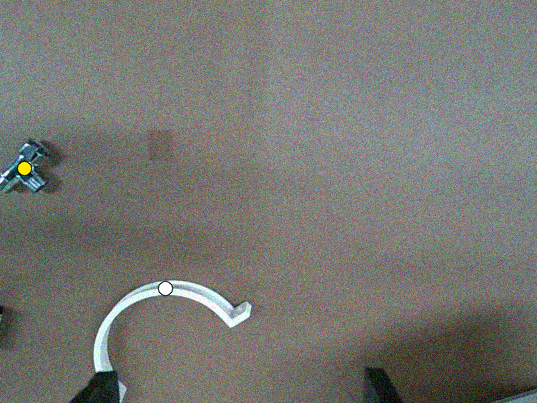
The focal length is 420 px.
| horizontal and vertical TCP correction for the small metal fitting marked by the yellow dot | left by 22.7 centimeters; up by 9.2 centimeters |
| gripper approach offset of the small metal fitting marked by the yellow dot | 23.9 centimeters |
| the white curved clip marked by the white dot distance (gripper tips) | 28.7 centimeters |
